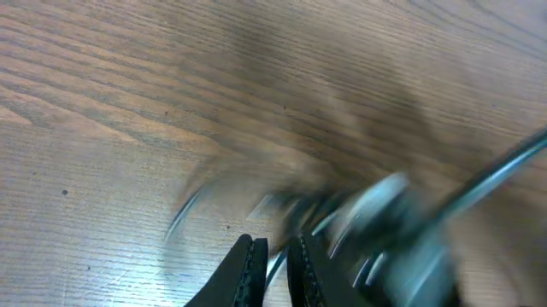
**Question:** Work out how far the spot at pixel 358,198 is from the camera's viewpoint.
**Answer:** 26.3 centimetres.

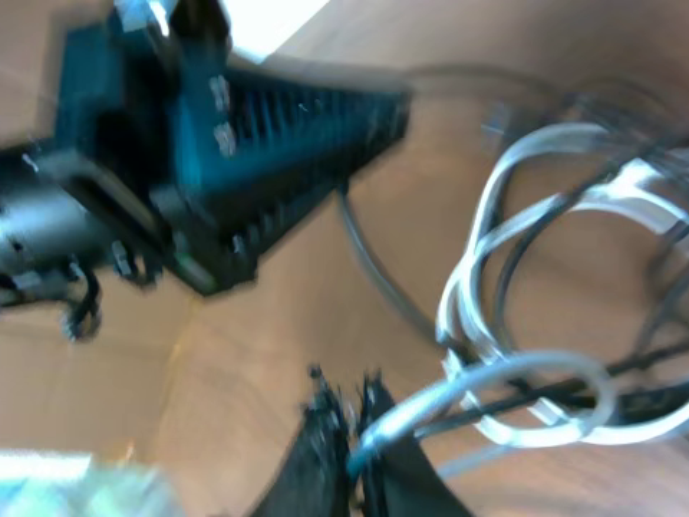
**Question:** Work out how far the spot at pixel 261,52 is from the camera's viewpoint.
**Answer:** 90.3 centimetres.

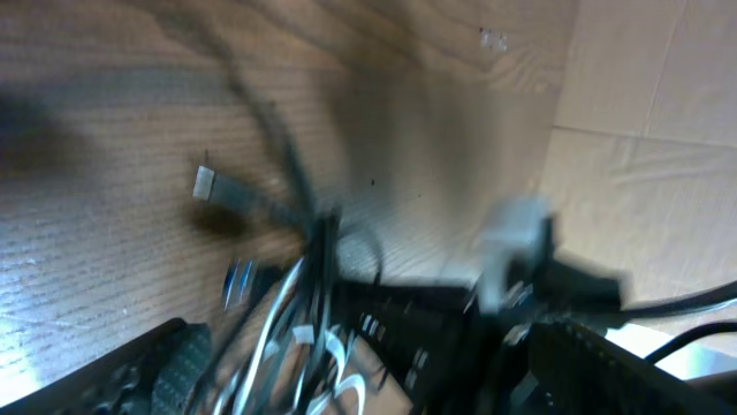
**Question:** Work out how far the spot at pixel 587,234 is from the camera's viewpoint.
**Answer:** 84.1 centimetres.

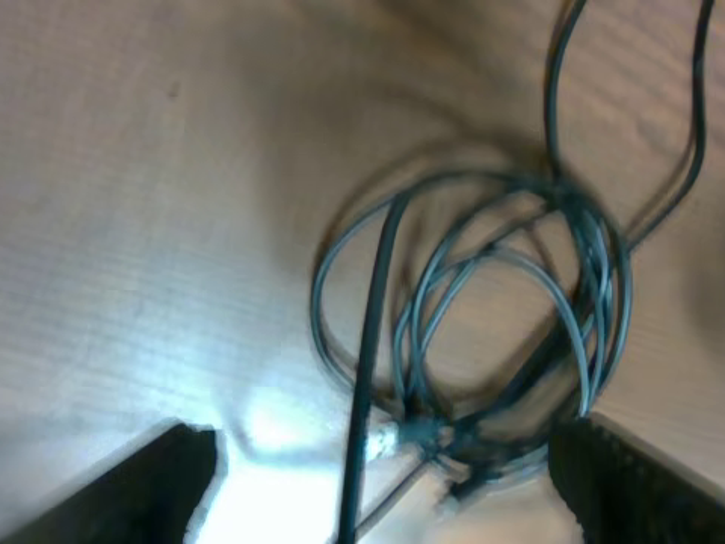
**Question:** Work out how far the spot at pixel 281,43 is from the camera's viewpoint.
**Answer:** 20.5 centimetres.

